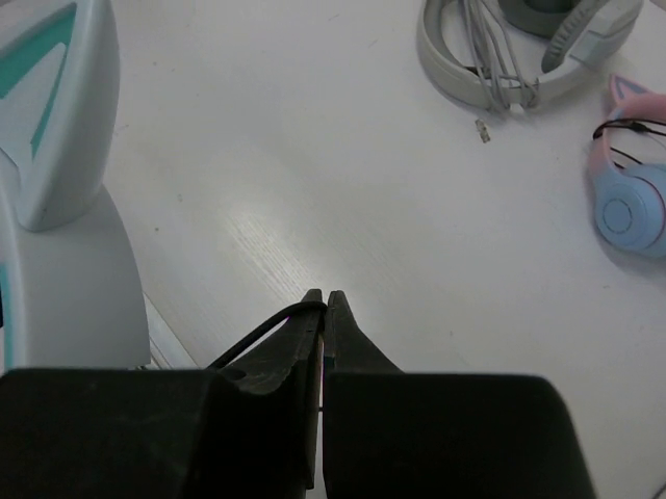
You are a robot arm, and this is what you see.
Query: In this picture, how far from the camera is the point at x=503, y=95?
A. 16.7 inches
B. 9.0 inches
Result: A.
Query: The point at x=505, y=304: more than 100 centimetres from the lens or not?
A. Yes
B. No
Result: B.
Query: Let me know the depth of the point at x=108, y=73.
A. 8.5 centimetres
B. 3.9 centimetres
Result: A.
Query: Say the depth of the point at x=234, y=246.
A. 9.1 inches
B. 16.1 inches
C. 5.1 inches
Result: B.
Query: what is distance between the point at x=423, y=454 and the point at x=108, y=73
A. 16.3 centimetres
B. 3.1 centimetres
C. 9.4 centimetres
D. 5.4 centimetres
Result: C.
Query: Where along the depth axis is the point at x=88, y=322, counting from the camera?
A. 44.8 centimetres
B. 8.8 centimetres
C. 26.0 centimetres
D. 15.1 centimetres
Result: B.
